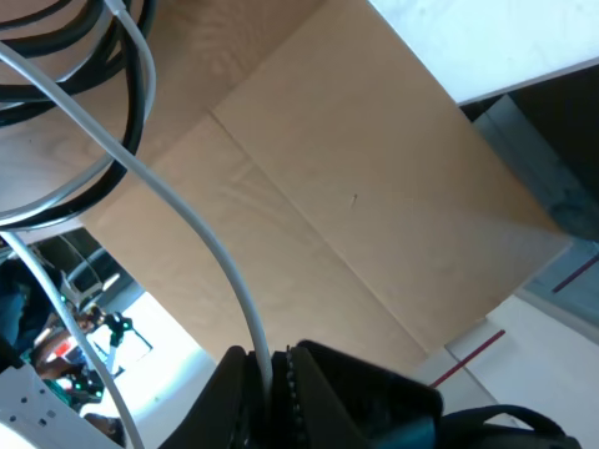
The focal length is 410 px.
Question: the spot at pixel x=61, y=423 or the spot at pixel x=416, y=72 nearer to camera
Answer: spot at pixel x=61, y=423

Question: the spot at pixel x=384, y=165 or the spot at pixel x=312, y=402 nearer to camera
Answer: spot at pixel x=312, y=402

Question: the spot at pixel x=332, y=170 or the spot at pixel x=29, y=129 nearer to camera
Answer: spot at pixel x=29, y=129

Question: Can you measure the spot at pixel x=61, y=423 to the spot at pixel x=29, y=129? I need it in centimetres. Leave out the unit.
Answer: 29.9

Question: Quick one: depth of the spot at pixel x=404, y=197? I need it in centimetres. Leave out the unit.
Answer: 93.1

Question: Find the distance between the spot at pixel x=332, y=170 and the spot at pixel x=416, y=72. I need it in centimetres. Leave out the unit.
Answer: 27.3

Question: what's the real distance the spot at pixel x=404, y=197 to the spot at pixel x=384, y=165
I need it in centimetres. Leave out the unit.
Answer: 8.6

